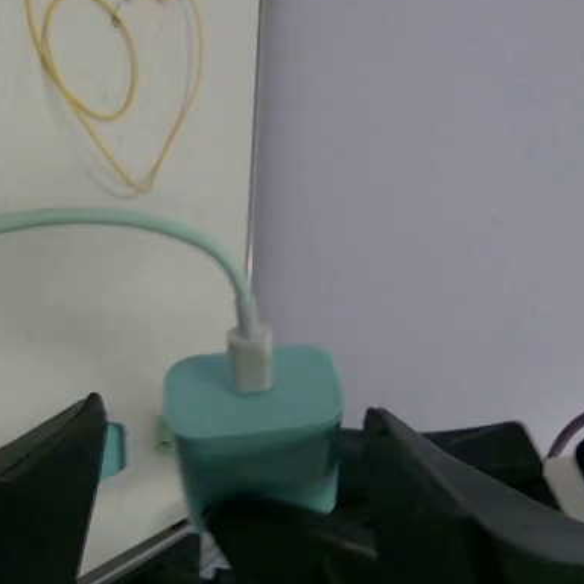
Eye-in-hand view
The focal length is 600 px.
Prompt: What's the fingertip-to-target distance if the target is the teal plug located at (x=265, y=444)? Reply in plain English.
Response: Distance from the fingertips to the teal plug located at (x=265, y=444): 1.3 centimetres.

